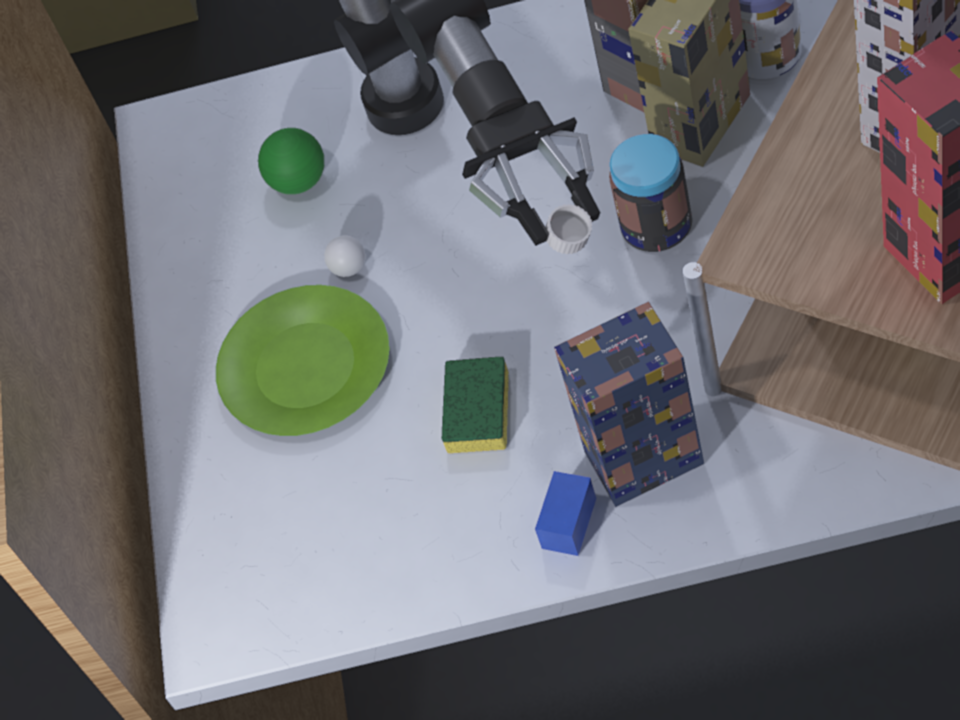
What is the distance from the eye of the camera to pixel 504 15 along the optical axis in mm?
2111

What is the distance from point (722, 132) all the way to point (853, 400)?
33.5cm

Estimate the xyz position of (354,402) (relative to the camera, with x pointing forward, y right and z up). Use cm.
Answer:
(186.7, -11.6, -3.9)

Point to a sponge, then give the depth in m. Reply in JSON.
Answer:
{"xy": [475, 405], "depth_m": 1.824}

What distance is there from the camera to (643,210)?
1850 mm

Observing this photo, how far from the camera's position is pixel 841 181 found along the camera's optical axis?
168.5 centimetres

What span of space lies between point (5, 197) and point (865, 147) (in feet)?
2.39

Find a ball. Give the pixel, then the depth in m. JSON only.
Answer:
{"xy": [291, 161], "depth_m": 1.980}

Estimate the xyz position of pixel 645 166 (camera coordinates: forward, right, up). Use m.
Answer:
(1.839, 0.150, 0.176)

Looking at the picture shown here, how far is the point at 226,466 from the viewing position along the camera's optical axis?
187.2cm

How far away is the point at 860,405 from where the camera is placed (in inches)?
69.49

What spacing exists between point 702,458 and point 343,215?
46.7 cm

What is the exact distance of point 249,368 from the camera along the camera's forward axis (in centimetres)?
191.9

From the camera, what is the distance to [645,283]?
74.55 inches

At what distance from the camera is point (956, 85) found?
1.45 m

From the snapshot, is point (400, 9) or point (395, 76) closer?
point (400, 9)

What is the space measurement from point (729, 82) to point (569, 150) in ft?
0.57

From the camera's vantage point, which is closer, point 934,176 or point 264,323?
point 934,176

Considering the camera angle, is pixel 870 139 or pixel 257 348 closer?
pixel 870 139
